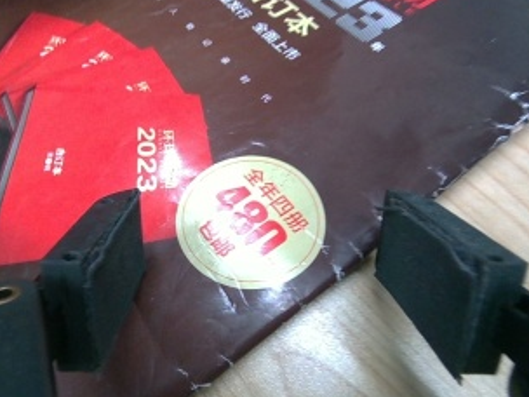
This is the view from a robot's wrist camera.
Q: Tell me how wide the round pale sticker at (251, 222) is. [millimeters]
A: I'd put it at 43 mm.
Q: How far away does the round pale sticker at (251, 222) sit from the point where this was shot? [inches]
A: 4.3 in.
